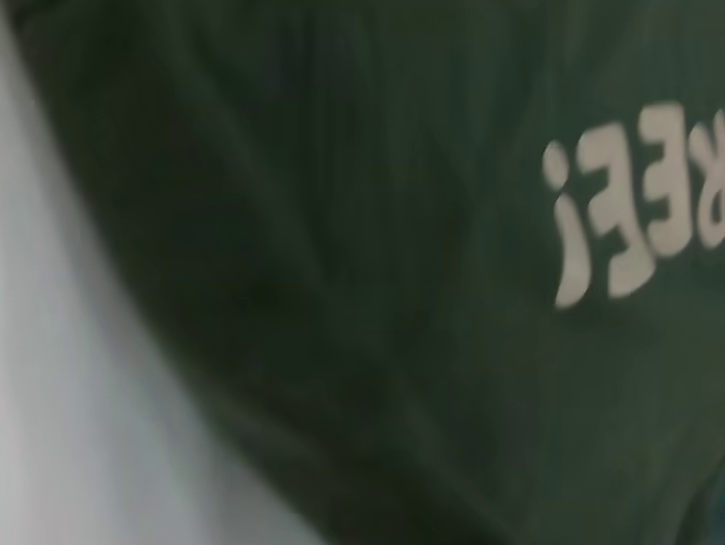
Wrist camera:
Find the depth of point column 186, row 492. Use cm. 18.2
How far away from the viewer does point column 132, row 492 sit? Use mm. 172
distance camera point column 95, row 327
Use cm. 16.6
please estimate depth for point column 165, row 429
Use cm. 17.8
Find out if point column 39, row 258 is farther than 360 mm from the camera No
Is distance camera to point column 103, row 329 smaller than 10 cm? No
